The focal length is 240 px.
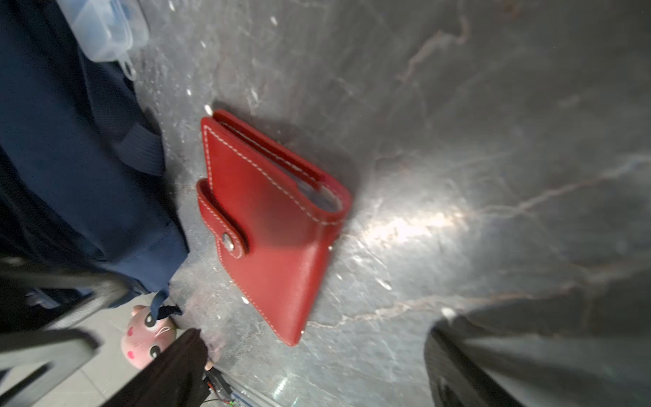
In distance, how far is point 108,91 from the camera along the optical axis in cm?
13.2

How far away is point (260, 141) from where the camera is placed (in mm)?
94

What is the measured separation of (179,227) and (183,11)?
162 mm

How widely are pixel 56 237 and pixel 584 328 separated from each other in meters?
0.242

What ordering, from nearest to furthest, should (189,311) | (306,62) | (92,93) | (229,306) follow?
1. (306,62)
2. (92,93)
3. (229,306)
4. (189,311)

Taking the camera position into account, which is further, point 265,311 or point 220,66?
point 265,311

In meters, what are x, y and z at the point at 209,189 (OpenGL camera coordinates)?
(-0.061, 0.007, -0.122)

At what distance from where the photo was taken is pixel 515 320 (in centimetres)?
7.5

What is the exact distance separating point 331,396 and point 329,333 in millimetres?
79

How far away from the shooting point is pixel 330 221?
79mm

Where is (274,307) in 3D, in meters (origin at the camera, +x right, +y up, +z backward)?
(-0.028, -0.053, -0.129)

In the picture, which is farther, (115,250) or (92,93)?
(115,250)

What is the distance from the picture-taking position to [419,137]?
0.066m

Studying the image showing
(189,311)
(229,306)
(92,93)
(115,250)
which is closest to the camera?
(92,93)

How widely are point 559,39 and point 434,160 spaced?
3.0 centimetres

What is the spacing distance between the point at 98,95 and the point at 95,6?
0.161ft

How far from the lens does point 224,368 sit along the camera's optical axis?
0.393 m

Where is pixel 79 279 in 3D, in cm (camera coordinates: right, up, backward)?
(-15.2, -4.4, -14.2)

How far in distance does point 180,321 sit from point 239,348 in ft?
0.789

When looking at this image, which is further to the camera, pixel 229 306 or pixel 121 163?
pixel 229 306

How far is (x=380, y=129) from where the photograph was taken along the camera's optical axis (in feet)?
0.232

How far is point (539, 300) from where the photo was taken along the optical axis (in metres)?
0.069

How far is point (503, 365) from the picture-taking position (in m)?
0.085
